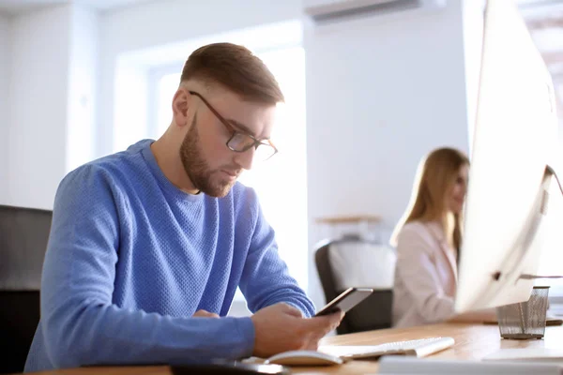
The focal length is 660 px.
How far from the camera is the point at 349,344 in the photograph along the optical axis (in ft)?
4.17

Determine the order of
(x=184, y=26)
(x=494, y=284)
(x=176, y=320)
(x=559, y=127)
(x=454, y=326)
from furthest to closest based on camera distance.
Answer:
(x=184, y=26) → (x=559, y=127) → (x=454, y=326) → (x=176, y=320) → (x=494, y=284)

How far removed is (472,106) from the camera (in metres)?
3.93

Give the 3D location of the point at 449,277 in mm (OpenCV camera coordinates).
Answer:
(634, 337, 2494)

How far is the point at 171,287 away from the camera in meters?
1.24

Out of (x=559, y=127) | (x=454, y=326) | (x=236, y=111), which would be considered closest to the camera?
(x=236, y=111)

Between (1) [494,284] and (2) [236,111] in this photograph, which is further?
(2) [236,111]

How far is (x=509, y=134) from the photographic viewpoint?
0.78m

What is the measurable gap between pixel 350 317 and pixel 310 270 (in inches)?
83.0

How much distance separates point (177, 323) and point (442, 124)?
10.4 ft

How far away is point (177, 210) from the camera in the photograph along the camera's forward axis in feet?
4.26

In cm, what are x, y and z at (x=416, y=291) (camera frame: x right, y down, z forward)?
(47, 36, 230)

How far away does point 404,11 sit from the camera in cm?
398

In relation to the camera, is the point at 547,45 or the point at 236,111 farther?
the point at 547,45

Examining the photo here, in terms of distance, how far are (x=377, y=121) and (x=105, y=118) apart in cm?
217

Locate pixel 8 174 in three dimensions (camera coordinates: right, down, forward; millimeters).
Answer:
(-2141, -100, 5203)

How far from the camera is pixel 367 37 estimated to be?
13.6 ft

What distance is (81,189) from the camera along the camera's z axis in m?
1.11

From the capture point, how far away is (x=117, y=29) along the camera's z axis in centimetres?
512

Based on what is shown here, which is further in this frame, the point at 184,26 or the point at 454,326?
the point at 184,26

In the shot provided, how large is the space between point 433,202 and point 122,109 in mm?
3137

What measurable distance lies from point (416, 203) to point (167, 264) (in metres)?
1.63

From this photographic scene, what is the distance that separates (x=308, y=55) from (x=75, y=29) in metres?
1.84
